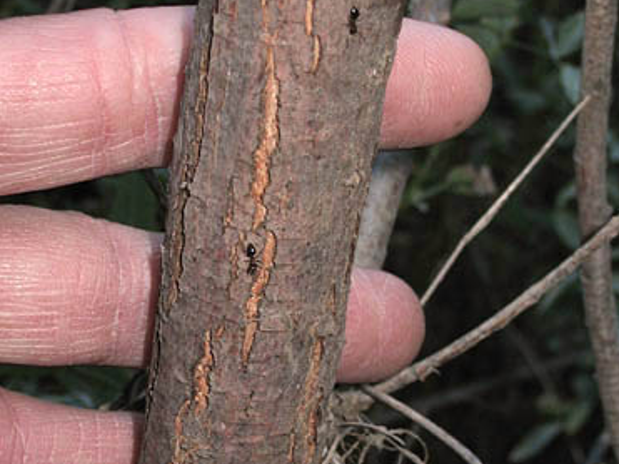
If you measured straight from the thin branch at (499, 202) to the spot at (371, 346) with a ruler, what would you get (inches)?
1.1 in

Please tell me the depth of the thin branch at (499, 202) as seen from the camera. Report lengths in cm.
26.0 cm

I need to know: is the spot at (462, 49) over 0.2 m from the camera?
yes

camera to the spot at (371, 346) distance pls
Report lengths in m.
0.267 m

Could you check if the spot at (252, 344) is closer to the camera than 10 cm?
no

